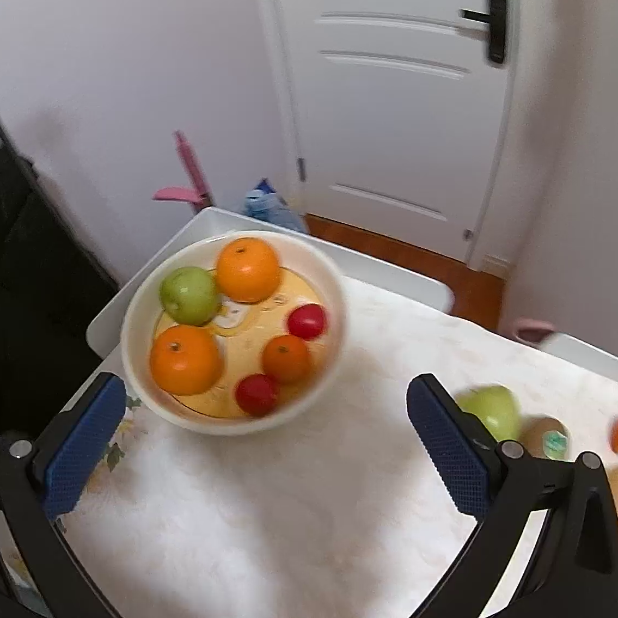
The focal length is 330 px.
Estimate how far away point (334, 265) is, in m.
0.286
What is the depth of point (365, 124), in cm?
103.3
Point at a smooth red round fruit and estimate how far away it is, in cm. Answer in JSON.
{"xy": [255, 393], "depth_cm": 22.5}
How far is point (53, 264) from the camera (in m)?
0.481
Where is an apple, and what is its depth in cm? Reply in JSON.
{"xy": [188, 292], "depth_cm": 27.3}
